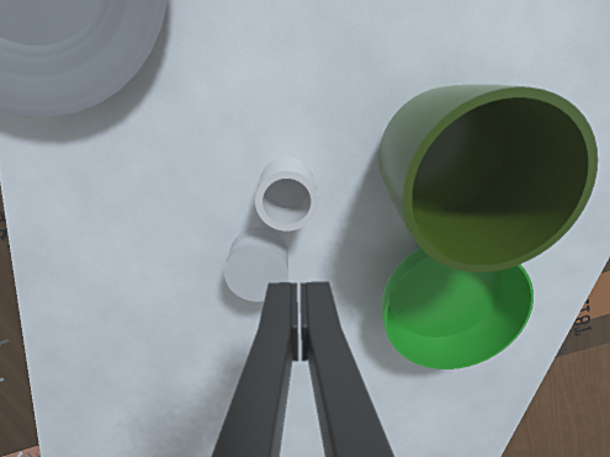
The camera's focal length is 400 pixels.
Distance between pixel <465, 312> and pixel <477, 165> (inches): 3.8
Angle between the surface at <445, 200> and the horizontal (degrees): 0
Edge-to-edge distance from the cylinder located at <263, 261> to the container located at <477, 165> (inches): 2.5
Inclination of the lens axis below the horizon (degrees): 67
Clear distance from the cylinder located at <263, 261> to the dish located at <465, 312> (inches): 2.3
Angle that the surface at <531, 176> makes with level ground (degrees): 87
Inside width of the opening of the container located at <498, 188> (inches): 2.7
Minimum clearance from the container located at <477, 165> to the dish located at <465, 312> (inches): 0.3
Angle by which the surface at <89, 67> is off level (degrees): 16
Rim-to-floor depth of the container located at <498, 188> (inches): 2.3
